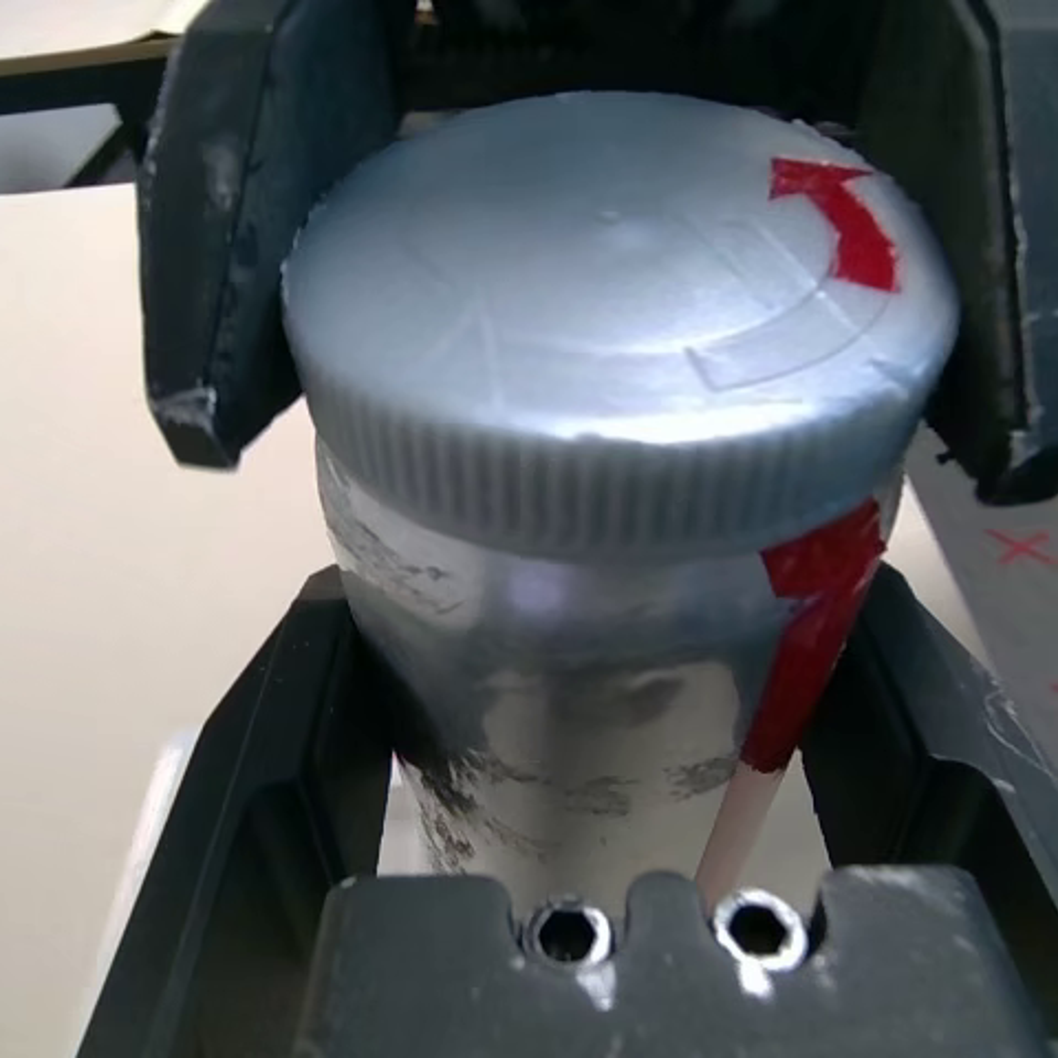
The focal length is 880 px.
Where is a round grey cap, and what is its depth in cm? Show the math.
Pixel: (605, 320)
Endpoints: (285, 321), (955, 321)
Apparent span = 955 - 285 = 670 px
Physical span ≈ 5.8 cm
Depth = focal length × physical span / apparent span = 880 × 5.8 / 670 = 7.6 cm
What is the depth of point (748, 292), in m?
0.075
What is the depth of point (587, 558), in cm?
7.3
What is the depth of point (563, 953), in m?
0.068
